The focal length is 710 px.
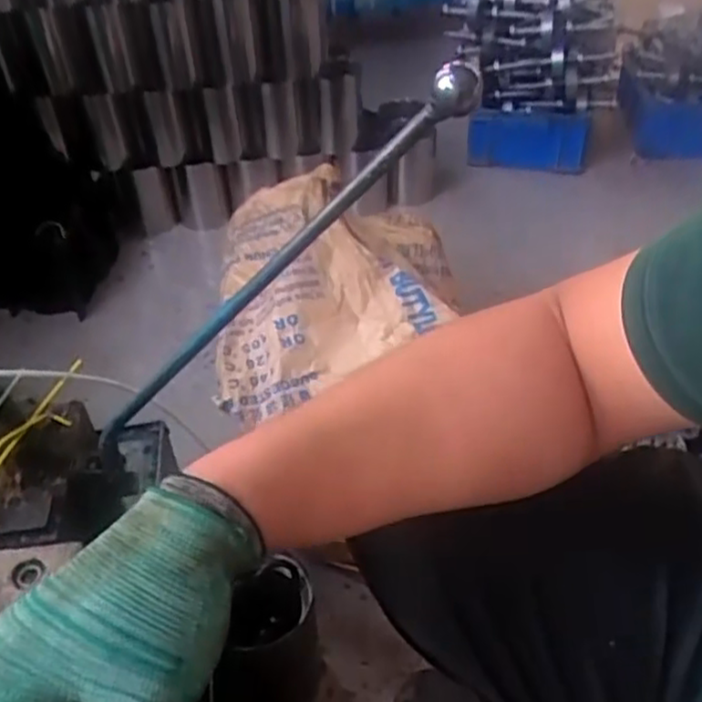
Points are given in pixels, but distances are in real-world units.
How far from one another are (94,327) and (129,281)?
164 millimetres

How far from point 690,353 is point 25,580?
39.9 cm

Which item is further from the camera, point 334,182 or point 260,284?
point 334,182

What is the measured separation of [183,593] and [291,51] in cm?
145.5

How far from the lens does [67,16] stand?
134.8cm

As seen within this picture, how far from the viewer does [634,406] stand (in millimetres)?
392

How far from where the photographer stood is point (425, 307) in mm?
929

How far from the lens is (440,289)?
1.07 m

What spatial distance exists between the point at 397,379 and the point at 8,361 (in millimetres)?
1232

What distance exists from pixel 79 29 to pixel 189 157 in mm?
318

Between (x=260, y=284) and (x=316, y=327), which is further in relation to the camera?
(x=316, y=327)

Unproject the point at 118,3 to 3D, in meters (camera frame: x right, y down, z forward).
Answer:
(-0.432, -0.648, 1.323)

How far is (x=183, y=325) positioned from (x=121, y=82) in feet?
1.69

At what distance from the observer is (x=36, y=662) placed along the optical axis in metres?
0.26

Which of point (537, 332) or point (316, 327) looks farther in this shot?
point (316, 327)

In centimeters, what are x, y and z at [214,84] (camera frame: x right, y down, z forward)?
(-29.3, -57.4, 152.9)

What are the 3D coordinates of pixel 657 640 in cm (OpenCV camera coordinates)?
(17.8, 16.8, 41.1)

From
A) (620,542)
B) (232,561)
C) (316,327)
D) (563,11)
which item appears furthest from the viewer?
(563,11)

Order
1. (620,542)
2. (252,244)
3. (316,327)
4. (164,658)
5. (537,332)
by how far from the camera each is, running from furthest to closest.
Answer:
(252,244) → (316,327) → (620,542) → (537,332) → (164,658)

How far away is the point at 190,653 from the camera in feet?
0.89

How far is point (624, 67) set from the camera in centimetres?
179.3

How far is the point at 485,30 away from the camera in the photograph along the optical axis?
157.7cm

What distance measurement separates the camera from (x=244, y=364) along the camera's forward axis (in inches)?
36.34
